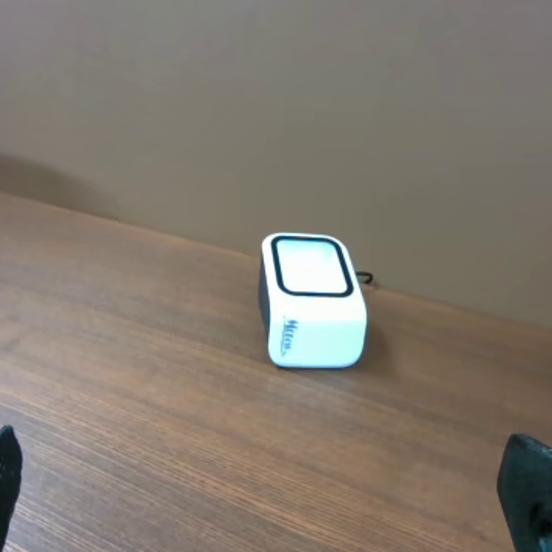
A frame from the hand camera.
range to the white box-shaped barcode scanner = 448 mm
the white box-shaped barcode scanner side relative to gripper (left/right) = right
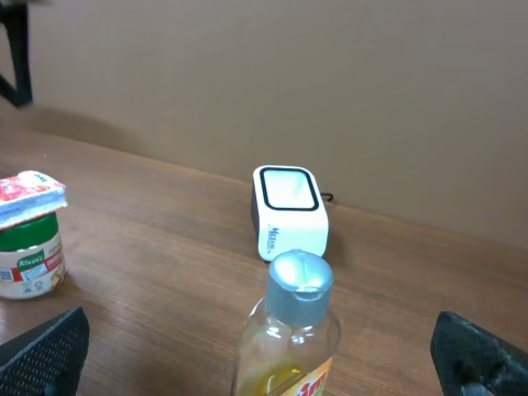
range to the small pink printed carton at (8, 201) = 302 mm
the white box-shaped barcode scanner side relative to gripper (left/right) = right
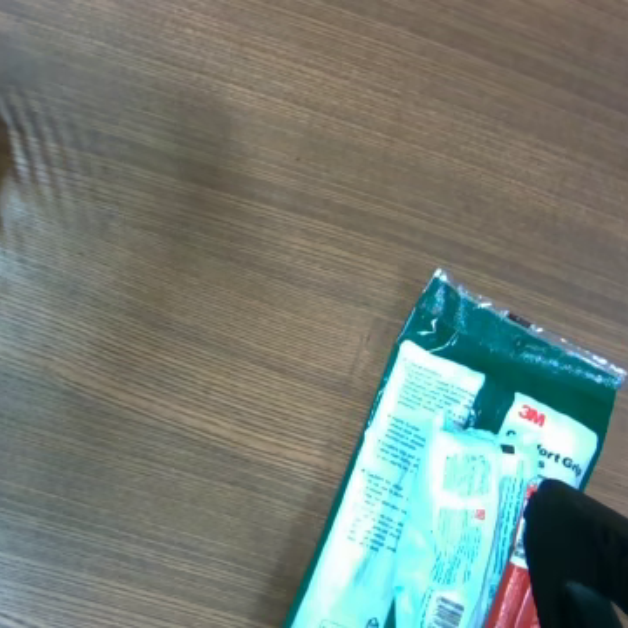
range to the green packet = 324 mm
the green packet side relative to gripper (left/right) = right
